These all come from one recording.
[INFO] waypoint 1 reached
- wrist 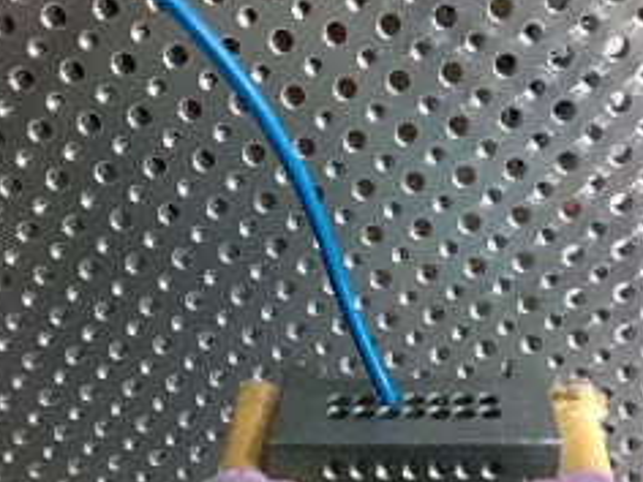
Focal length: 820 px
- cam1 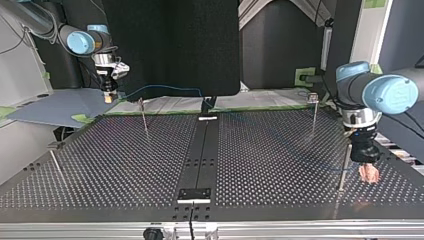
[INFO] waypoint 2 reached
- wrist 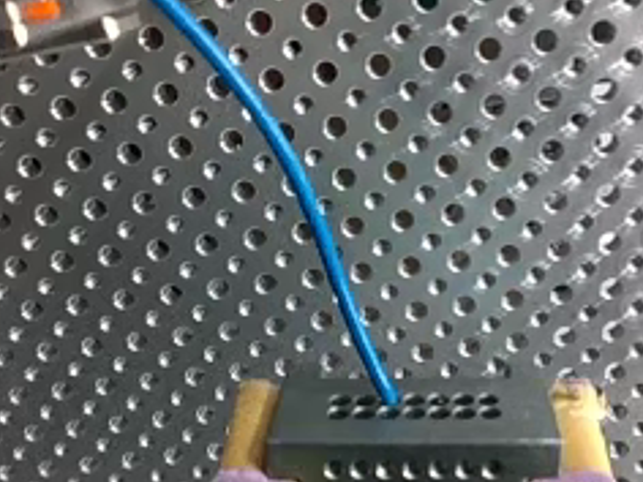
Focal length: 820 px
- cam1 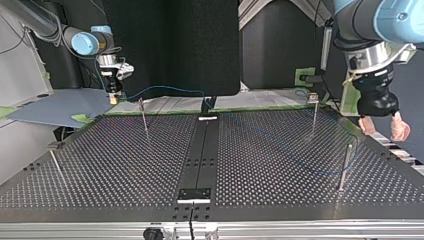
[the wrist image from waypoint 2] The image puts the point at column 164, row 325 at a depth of 35 cm.
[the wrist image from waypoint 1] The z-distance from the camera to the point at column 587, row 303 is 33 cm.
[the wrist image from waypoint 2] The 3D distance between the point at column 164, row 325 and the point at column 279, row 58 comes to 12 cm.
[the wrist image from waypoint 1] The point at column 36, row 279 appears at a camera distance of 36 cm.
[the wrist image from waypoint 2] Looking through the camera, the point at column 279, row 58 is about 31 cm away.
